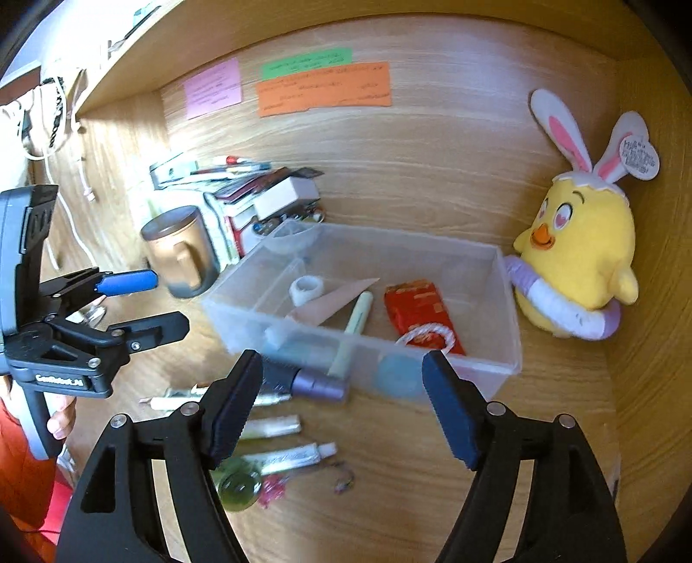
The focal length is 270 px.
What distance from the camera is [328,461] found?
172mm

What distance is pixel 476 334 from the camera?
0.254 meters

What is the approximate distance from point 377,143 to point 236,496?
399 mm

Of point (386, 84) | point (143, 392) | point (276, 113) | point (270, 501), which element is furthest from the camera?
point (276, 113)

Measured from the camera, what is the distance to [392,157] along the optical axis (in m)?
0.326

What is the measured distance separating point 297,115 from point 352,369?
0.348m

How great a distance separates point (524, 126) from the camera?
0.225 meters

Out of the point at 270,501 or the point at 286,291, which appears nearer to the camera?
the point at 270,501

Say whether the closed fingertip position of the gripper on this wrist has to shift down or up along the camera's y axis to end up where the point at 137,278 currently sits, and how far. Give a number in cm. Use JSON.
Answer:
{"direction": "up", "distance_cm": 4.4}

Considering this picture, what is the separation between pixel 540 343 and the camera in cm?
23.0

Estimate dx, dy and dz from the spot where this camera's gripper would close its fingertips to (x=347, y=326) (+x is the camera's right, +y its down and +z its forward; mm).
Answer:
(5, 2, 134)

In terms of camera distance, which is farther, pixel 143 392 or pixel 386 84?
pixel 386 84

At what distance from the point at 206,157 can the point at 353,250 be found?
1.198ft

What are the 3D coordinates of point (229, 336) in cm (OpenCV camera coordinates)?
(-11.1, 4.9, 24.4)

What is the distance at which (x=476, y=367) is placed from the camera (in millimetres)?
148

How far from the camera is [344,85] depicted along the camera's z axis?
0.282m

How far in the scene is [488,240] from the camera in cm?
33.8

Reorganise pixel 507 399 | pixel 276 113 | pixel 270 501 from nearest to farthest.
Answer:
1. pixel 270 501
2. pixel 507 399
3. pixel 276 113

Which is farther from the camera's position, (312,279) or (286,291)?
(286,291)

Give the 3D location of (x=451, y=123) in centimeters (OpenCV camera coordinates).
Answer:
(13.6, -20.3, 26.6)

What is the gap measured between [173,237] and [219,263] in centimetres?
11.7

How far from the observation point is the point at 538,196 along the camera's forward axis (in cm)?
26.9

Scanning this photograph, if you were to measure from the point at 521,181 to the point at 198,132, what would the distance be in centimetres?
54.8

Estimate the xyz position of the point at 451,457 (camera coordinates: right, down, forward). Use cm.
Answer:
(8.5, 13.1, 16.2)

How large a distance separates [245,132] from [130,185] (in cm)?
25.8

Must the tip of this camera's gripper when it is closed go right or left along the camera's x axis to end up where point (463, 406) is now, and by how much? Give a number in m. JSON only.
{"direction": "right", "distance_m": 0.037}

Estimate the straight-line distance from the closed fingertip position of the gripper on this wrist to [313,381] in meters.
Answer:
0.093
